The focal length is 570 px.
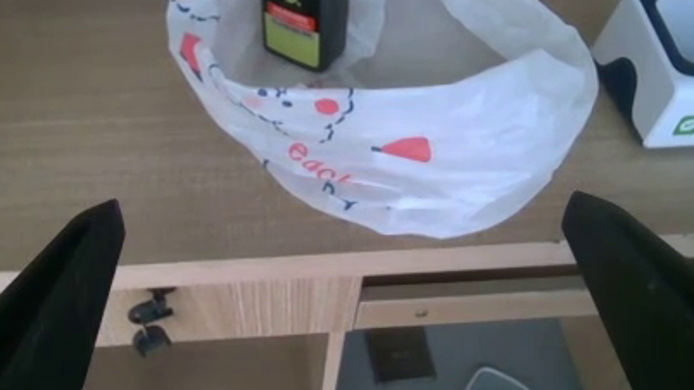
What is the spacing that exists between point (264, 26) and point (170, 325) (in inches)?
9.77

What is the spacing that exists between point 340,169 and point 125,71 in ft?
0.752

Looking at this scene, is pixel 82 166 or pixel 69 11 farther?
pixel 69 11

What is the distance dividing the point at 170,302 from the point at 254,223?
0.325ft

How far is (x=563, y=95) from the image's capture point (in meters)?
0.329

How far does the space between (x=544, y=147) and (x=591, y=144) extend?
14.4 cm

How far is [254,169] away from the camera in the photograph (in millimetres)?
401

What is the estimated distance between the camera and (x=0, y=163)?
385 millimetres

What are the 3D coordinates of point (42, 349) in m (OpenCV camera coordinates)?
(-0.048, 0.025, 0.085)

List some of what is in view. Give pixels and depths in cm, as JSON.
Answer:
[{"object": "shopping bag", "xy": [429, 144], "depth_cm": 30.0}]

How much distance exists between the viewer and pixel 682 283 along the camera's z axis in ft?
0.332

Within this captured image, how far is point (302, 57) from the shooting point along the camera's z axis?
18.21 inches

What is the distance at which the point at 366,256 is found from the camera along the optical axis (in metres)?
0.369

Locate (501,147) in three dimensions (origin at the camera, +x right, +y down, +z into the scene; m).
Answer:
(0.081, -0.023, 0.313)

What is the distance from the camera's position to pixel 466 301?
1.579ft

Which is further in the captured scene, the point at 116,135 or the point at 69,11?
the point at 69,11

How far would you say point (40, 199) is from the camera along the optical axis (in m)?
0.369

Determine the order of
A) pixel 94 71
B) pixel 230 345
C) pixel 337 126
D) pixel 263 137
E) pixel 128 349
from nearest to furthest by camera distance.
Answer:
pixel 337 126 < pixel 263 137 < pixel 94 71 < pixel 128 349 < pixel 230 345
